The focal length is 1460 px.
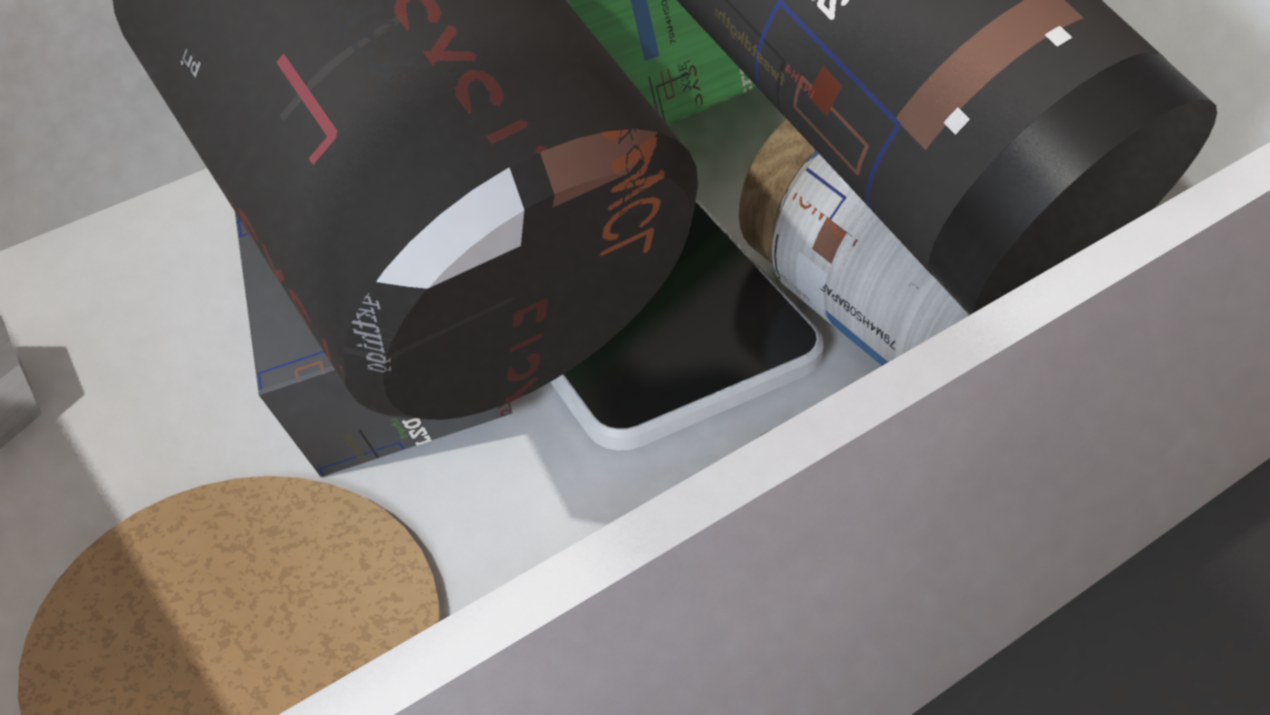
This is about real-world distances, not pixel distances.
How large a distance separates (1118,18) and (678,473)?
0.523ft

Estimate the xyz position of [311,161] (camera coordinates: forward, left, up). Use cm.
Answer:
(28.7, 6.4, 3.8)

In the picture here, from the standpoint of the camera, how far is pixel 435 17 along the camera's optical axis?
29.0 centimetres

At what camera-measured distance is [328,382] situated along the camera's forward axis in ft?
1.186

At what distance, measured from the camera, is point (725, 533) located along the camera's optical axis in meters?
0.237

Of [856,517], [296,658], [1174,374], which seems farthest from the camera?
[296,658]

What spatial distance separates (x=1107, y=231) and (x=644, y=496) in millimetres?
135

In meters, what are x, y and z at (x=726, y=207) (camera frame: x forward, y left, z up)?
(0.471, -0.029, 0.048)

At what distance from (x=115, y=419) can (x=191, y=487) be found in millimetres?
37

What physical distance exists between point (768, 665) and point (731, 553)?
4.5cm

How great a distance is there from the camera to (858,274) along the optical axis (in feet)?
1.266

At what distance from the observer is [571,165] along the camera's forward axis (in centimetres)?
27.9

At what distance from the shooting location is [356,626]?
35.5 centimetres

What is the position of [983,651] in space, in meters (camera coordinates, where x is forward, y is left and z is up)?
(0.348, -0.083, -0.070)

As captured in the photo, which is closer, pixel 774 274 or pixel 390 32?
pixel 390 32

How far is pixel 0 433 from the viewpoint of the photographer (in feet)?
1.311

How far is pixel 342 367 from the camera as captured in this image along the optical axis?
11.63 inches

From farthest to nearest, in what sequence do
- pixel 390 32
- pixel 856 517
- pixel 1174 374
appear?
pixel 1174 374, pixel 390 32, pixel 856 517

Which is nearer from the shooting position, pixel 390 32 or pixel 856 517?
pixel 856 517

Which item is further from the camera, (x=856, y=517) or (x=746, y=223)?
(x=746, y=223)

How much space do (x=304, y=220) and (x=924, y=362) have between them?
12.4 cm

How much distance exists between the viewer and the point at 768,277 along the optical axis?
0.437m

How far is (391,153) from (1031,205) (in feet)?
0.422
